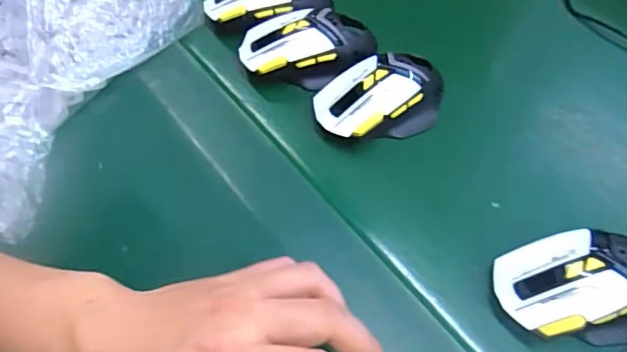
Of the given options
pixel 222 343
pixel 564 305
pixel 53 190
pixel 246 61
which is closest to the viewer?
pixel 222 343

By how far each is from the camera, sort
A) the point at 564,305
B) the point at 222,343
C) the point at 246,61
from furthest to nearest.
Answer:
the point at 246,61
the point at 564,305
the point at 222,343

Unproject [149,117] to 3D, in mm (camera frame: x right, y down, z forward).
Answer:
(-139, -50, 438)

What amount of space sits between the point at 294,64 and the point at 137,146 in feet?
0.48

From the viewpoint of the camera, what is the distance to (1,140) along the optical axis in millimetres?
386

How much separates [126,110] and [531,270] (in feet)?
1.11

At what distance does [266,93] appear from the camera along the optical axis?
1.494 feet

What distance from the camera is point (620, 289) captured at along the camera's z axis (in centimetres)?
32.3

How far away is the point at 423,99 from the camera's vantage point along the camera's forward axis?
0.42m

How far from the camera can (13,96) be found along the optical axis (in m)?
0.40

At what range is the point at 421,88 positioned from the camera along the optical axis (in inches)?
16.24

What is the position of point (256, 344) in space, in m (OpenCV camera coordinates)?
(-0.027, 0.080, 0.244)

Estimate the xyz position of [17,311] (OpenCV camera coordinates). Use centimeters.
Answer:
(-15.1, 6.9, 26.2)

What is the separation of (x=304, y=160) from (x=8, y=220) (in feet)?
0.73

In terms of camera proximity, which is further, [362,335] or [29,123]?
[29,123]

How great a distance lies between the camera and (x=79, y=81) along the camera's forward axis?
415 millimetres

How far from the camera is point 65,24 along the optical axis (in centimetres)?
44.1

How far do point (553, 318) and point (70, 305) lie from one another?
283 millimetres

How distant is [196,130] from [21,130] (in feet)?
0.43

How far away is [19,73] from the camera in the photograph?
1.367ft

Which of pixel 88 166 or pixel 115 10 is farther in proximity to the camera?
pixel 115 10

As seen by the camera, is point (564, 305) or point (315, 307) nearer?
point (315, 307)

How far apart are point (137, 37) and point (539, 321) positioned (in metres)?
0.39
